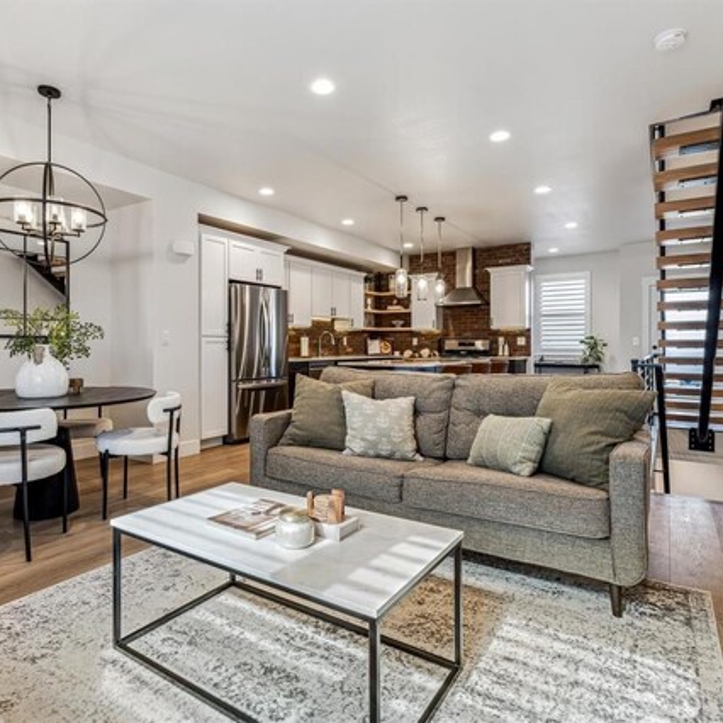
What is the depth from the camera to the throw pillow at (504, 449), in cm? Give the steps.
Edges: (474, 434), (544, 449)
Real size across the line of sight ≈ 34.1 cm
Size in pixels = √((544 - 474)² + (449 - 434)²) = 72 px
Focal length ≈ 520 px
Distance from the camera = focal length · real size / size in pixels = 520 · 34.1 / 72 = 246.3 cm
